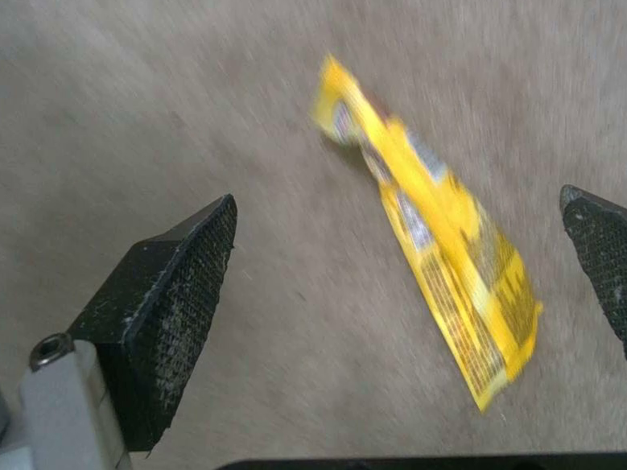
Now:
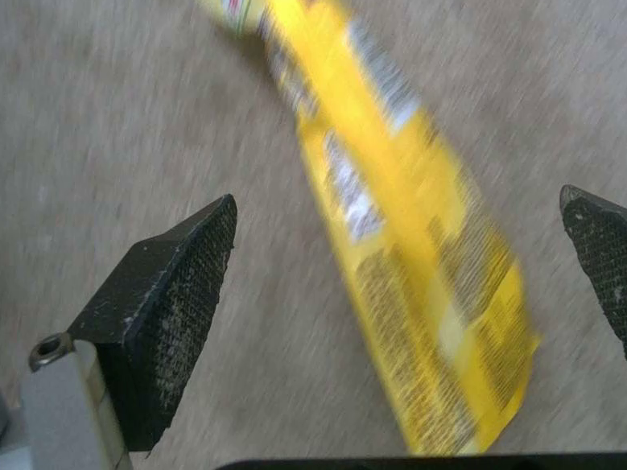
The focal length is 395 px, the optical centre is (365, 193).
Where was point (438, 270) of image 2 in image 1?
[467, 259]
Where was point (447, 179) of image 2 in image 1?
[468, 205]
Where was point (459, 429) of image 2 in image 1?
[491, 355]
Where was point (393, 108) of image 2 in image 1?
[433, 171]
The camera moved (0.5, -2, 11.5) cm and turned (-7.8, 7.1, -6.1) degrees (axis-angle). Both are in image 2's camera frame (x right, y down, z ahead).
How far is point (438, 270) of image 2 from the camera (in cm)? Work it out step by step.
In image 1: (467, 259)
Lens distortion: small, but non-square pixels can throw off triangulation
Depth ≈ 14.7 cm
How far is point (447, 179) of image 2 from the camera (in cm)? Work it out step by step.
In image 1: (468, 205)
Lens distortion: small
Corrected for the turn = (468, 205) rotated by (7.8, -7.1, 6.1) degrees = (418, 160)
Parallax in x = 418 - 447 = -29 px
Pixels from centre = 418 - 365 = 53 px
Depth = (focal length * move right - pixels from centre * move ahead) / parallax = (395 * 0.5 - 53 * 11.5) / (-29) = (197.5 - 609.5) / (-29) = -412 / (-29) = 14.2 cm
